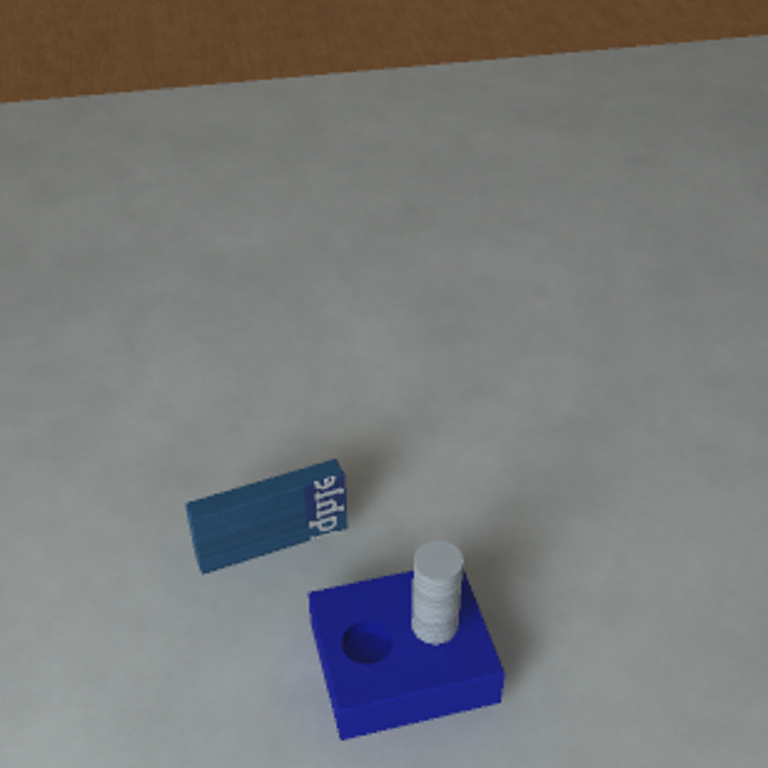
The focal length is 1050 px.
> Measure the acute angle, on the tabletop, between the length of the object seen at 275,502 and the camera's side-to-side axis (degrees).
23°
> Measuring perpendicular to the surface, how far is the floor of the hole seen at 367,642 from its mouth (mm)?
7 millimeters
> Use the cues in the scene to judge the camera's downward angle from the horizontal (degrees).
42°
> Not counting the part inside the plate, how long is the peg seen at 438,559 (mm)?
38 millimeters
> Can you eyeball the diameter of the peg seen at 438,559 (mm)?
17 millimeters
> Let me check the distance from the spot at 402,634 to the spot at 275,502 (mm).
75 millimeters
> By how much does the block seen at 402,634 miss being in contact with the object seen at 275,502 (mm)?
38 millimeters
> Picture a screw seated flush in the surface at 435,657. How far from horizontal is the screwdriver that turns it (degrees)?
89°
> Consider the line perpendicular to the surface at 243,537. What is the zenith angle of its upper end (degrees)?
90°
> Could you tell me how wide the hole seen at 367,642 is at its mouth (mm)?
19 millimeters
